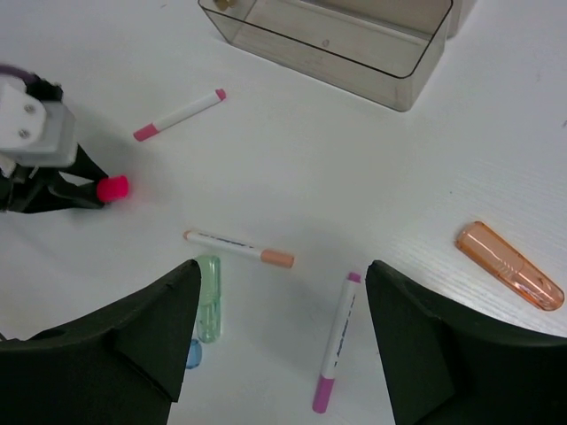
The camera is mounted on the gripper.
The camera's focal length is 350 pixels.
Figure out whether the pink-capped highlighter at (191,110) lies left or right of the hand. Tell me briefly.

Horizontally, the pink-capped highlighter at (191,110) is offset from the gripper to the left.

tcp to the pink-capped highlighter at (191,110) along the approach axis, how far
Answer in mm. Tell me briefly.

The approach depth from the fingertips to the pink-capped highlighter at (191,110) is about 269 mm.

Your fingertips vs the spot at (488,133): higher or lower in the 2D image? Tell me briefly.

The fingertips are lower in the 2D image.

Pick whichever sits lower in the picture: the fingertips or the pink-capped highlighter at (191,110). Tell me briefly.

In the picture, the fingertips appear lower than the pink-capped highlighter at (191,110).

